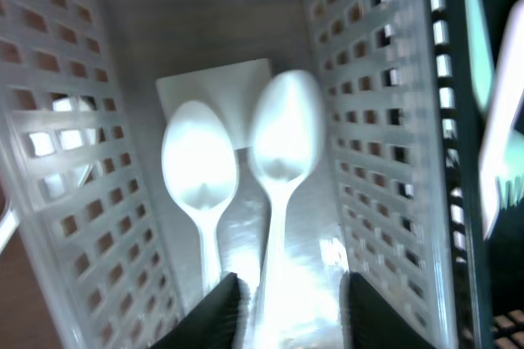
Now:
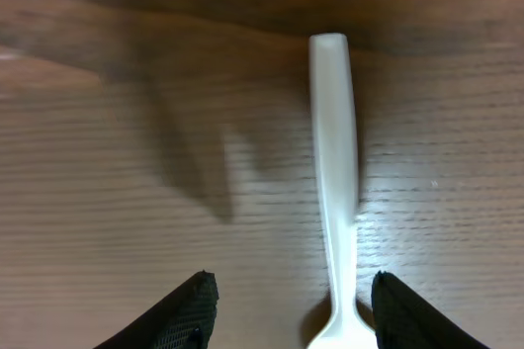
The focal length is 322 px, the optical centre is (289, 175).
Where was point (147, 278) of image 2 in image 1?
out of view
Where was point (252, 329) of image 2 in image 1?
out of view
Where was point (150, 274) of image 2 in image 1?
out of view
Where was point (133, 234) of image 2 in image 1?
out of view
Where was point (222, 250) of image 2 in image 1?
out of view
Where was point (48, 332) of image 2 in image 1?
out of view
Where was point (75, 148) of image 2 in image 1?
out of view
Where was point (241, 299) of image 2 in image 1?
out of view
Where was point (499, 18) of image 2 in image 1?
out of view
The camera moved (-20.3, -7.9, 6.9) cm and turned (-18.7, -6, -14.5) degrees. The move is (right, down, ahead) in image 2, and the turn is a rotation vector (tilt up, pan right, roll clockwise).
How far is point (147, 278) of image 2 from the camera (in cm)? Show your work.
In image 1: out of view, so can't triangulate
Estimated depth ≈ 12.4 cm
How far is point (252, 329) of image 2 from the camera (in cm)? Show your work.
In image 1: out of view, so can't triangulate
Estimated depth ≈ 13.9 cm
